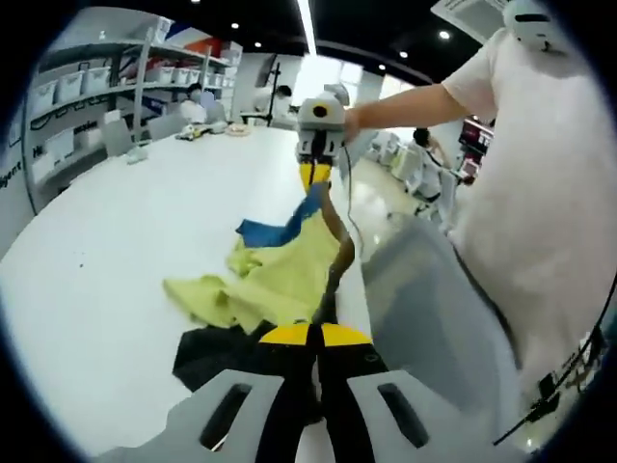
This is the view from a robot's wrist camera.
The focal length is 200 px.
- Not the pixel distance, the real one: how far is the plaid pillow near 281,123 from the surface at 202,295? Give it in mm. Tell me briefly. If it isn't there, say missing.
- missing
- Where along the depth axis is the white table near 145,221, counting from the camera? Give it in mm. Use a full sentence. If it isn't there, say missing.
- The scene depth at the white table near 145,221 is 376 millimetres.
